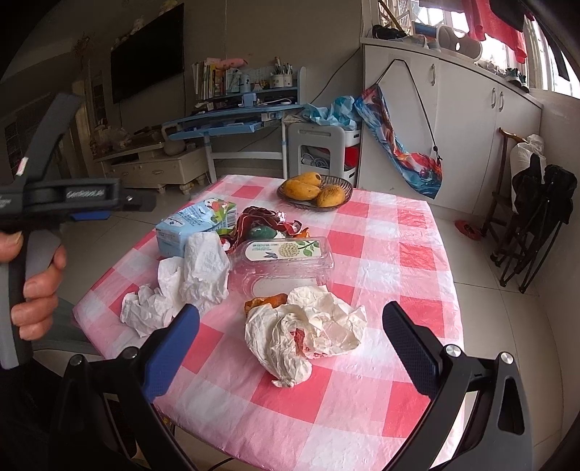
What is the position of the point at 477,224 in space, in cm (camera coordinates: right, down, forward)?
(123.0, -12.5, 107.9)

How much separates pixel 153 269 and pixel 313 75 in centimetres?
142.9

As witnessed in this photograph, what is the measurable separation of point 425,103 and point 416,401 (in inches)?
49.58

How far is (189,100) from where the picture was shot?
1445 millimetres

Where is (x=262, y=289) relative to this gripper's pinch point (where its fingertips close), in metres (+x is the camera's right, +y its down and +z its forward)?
(-0.034, 0.020, 0.137)

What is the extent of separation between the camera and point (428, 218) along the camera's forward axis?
376 millimetres

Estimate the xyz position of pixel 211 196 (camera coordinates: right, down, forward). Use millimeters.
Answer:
(-175, -105, 470)

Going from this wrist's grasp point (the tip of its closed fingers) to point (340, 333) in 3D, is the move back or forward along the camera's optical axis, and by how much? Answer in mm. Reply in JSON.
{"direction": "forward", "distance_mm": 60}

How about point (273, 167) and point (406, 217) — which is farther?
point (273, 167)

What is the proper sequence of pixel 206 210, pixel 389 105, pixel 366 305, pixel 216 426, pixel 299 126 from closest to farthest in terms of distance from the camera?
1. pixel 216 426
2. pixel 366 305
3. pixel 206 210
4. pixel 389 105
5. pixel 299 126

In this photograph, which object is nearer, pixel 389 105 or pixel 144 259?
pixel 144 259

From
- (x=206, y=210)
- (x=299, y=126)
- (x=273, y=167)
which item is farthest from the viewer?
(x=273, y=167)

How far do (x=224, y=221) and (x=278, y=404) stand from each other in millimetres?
242

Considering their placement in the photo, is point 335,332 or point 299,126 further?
point 299,126

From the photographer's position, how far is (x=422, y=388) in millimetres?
60

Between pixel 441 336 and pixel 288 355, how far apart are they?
0.168m

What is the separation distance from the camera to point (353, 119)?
3.332 feet

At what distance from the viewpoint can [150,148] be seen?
1404mm

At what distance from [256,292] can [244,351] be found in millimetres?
81

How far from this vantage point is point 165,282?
21.7 cm

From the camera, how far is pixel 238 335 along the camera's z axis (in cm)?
21.2

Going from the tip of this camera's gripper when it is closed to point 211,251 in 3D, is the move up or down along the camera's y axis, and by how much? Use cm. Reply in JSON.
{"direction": "up", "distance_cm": 2.7}

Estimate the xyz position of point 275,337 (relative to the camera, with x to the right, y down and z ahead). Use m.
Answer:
(-0.013, 0.081, 0.181)

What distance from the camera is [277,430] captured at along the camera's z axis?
0.431 ft

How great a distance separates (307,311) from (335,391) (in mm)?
78

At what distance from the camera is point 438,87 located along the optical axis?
74.9 centimetres

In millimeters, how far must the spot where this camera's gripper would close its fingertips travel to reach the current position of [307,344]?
76
